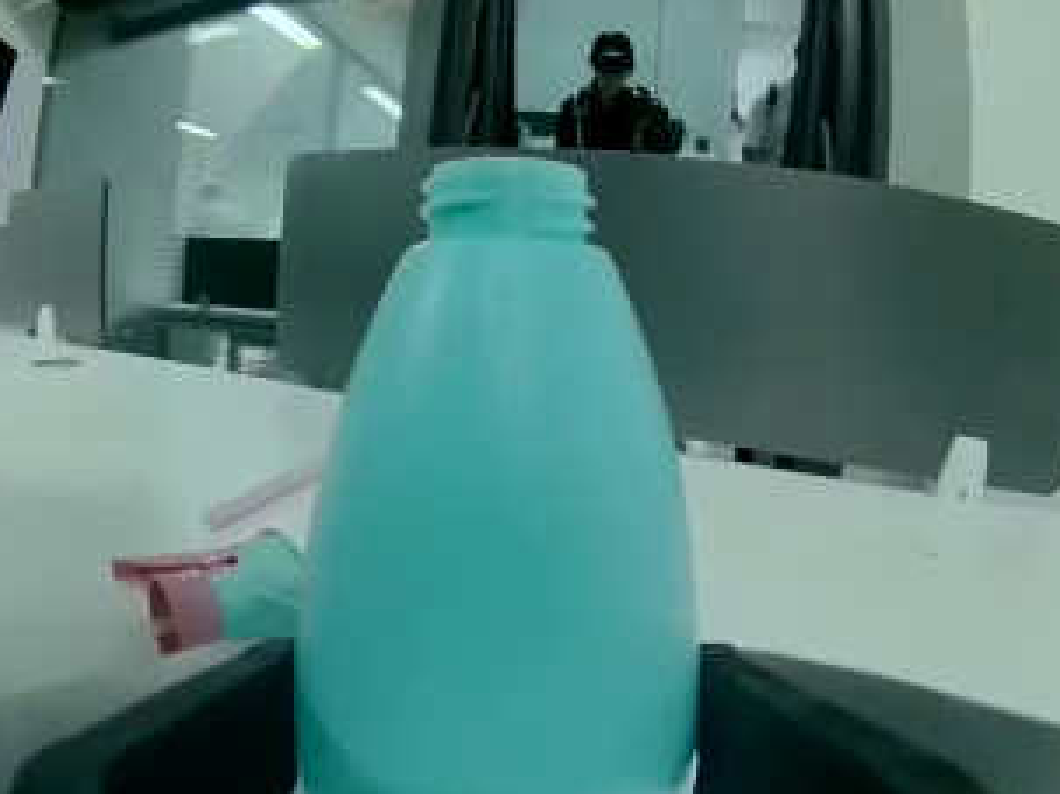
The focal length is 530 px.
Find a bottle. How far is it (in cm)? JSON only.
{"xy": [495, 638], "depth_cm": 6.4}
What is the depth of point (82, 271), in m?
0.66
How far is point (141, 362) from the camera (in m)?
0.62
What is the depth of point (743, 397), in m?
0.41
